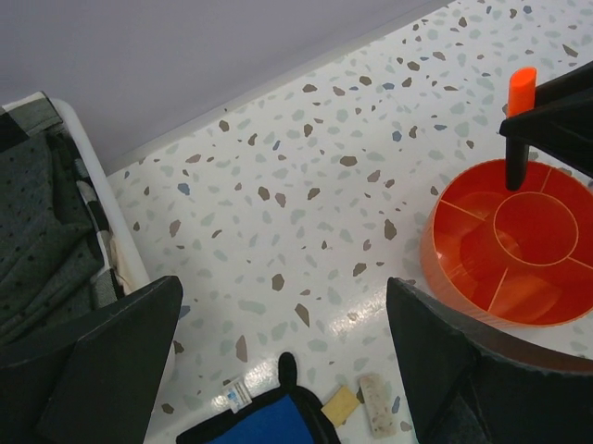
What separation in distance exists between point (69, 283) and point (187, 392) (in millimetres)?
166

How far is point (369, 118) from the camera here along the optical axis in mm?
472

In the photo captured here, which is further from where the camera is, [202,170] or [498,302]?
[202,170]

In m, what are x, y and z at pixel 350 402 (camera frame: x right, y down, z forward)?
(0.046, 0.170, 0.342)

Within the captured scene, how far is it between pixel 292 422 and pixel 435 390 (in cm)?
28.7

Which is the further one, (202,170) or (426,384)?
(202,170)

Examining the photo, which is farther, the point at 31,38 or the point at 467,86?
the point at 467,86

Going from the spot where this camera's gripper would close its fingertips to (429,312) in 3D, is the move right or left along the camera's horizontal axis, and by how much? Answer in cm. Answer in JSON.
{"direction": "right", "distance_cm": 4.4}

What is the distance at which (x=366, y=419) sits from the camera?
34.6 centimetres

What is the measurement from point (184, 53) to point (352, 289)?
34.1cm

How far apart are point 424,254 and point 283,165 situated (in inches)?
8.13

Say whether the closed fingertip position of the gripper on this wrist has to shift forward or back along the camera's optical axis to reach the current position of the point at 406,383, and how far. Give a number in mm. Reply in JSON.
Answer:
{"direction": "back", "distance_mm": 26}

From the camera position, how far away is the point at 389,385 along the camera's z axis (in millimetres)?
355

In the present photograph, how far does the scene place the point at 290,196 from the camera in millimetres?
439

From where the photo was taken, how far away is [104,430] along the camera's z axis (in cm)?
9.0

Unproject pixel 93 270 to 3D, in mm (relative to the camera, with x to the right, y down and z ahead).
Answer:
(-170, 37, 290)

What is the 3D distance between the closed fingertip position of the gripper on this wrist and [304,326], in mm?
249

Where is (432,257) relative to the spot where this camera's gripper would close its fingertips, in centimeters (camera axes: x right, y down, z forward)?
(12.5, 0.5, 17.5)

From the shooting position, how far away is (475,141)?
447mm

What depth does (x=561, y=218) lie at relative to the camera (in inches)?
11.51

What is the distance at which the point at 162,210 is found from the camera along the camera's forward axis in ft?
1.465

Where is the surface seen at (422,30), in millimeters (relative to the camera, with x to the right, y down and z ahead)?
(175, -284, 521)

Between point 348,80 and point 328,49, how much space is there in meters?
0.069

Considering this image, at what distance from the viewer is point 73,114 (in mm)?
381

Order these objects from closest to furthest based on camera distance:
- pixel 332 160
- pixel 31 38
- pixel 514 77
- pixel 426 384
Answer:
1. pixel 426 384
2. pixel 514 77
3. pixel 31 38
4. pixel 332 160

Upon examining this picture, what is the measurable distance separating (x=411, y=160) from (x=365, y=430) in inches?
11.97

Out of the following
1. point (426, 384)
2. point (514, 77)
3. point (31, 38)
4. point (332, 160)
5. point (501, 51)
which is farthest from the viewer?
point (501, 51)
